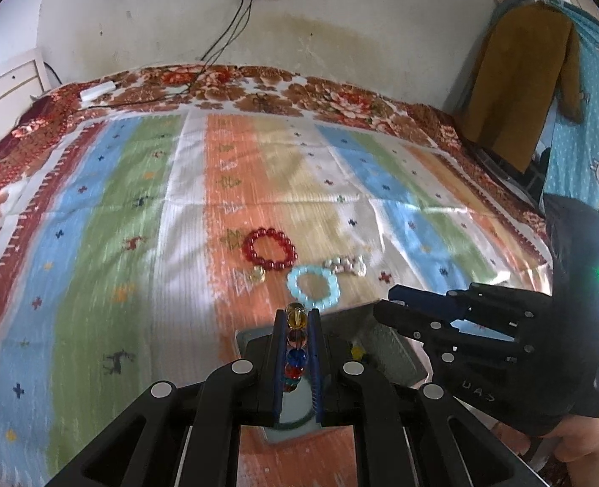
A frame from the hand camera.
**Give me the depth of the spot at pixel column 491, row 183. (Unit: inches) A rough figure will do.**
35

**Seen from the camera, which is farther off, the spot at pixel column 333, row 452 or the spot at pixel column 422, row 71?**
spot at pixel column 422, row 71

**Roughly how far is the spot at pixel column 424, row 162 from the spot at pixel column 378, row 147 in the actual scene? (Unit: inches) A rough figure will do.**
8

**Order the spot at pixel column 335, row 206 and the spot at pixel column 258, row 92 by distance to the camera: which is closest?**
spot at pixel column 335, row 206

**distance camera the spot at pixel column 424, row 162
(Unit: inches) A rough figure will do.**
32

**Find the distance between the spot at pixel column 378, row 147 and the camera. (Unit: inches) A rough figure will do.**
30

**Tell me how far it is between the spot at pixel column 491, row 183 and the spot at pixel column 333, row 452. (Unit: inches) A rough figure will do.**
46

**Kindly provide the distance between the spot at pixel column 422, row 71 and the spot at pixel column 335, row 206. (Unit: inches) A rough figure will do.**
46

